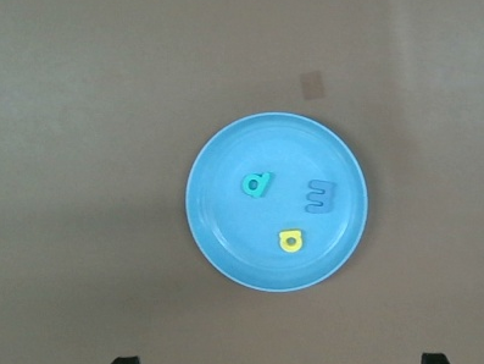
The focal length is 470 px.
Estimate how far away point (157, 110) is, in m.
0.53
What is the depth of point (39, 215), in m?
0.55
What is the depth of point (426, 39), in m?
0.52
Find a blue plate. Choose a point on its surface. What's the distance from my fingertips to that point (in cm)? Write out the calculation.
Where the fingertips would meet: pixel (283, 363), depth ≈ 16.4 cm
Blue plate: pixel (226, 241), depth ≈ 53.9 cm
Forward = object depth - fingertip depth = 53.9 - 16.4 = 37.5 cm
Right of the fingertips ≈ -8.9 cm
Down from the fingertips ≈ 0.2 cm
Distance = √(forward² + right² + down²) = √(37.5² + (-8.9)² + 0.2²) = 38.5 cm
